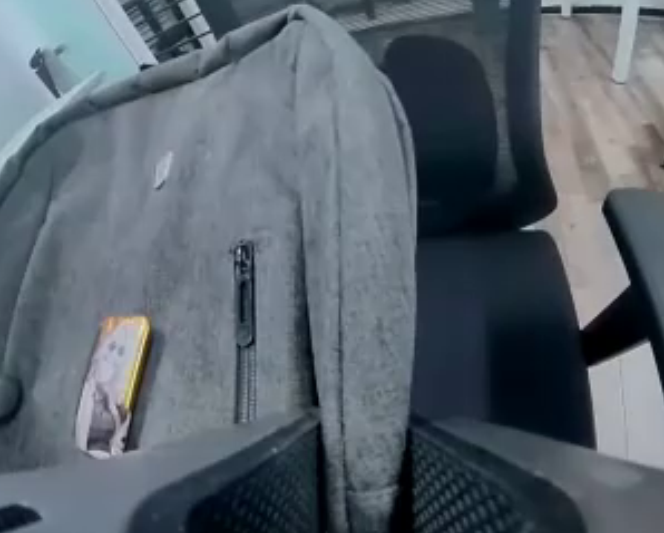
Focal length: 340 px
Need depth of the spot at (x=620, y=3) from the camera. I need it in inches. approx. 55.6 in
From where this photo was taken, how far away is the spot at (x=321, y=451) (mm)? approx. 105 mm
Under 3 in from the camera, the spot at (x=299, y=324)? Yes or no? no
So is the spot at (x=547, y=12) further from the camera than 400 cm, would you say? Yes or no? no
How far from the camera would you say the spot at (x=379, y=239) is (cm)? approx. 11.0 cm
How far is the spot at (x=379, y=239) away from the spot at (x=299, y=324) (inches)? approx. 2.0 in
